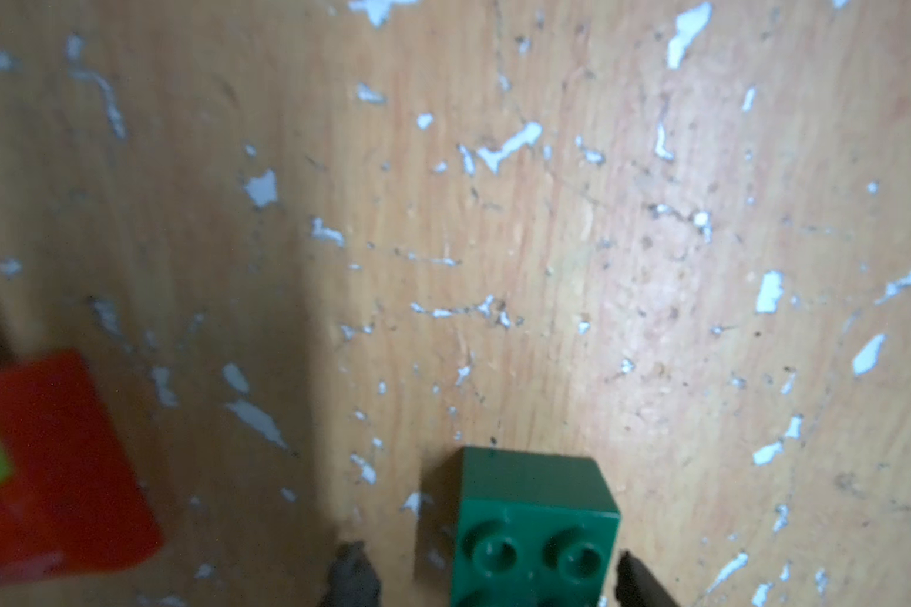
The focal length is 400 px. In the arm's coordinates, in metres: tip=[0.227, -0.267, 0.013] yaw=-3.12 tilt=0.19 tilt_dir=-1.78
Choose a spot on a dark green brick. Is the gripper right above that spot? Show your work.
Dark green brick: at (539, 514)
Going straight down, the gripper lands at: (488, 577)
Offset right in the image ~ 0.010 m
Offset up in the image ~ 0.027 m
Image right, in the arm's axes = (cos(yaw), sin(yaw)) = (cos(-3.12), sin(-3.12)) = (-1.000, -0.022)
Image up, in the arm's axes = (-sin(yaw), cos(yaw)) = (0.022, -1.000)
Move = offset right * image right + offset up * image up = 0.010 * (-1.000, -0.022) + 0.027 * (0.022, -1.000) = (-0.009, -0.027) m
New position = tip + move = (0.227, -0.267) + (-0.009, -0.027) = (0.218, -0.294) m
Distance to move = sqrt((-0.009)**2 + (-0.027)**2) = 0.028 m
Lined up (within 0.02 m)? 0.028 >= 0.02, so no
